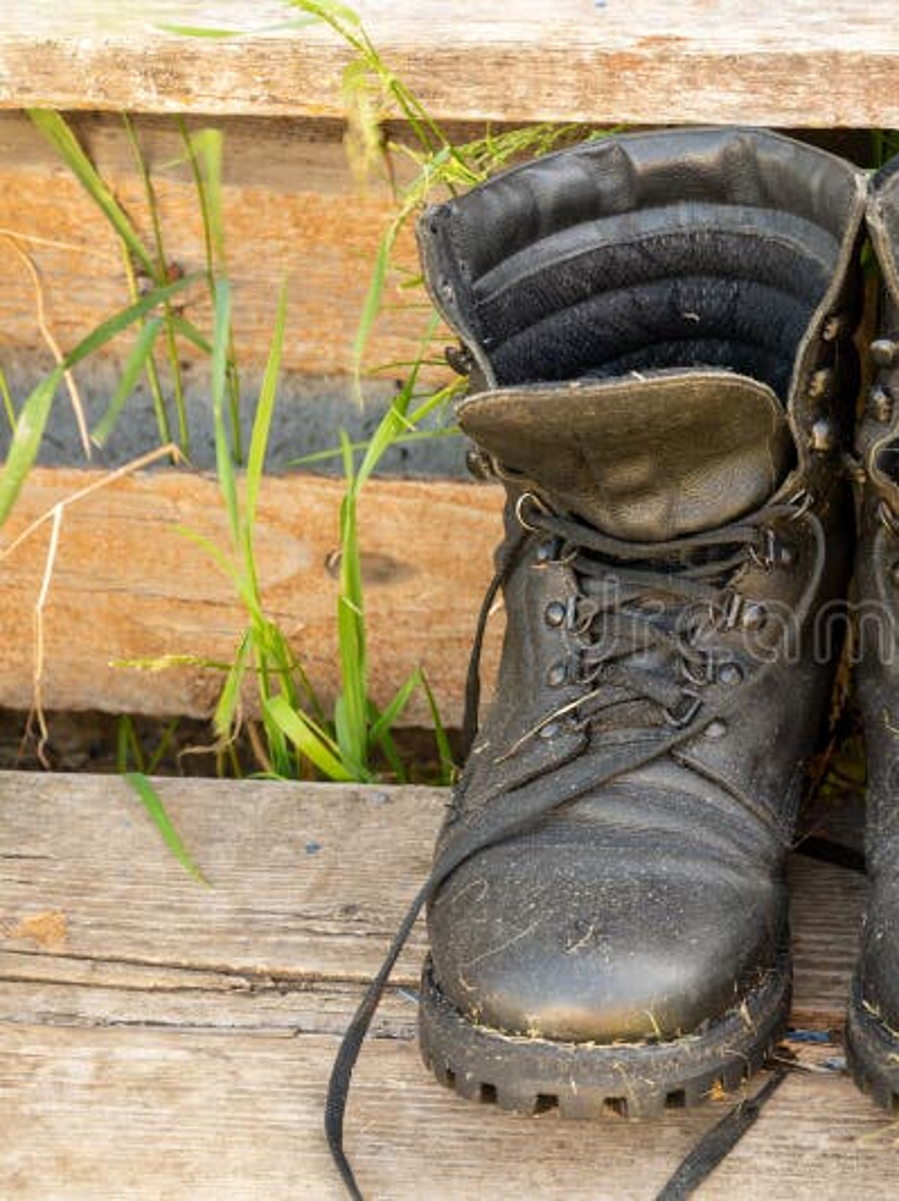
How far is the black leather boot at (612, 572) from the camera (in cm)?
149.1
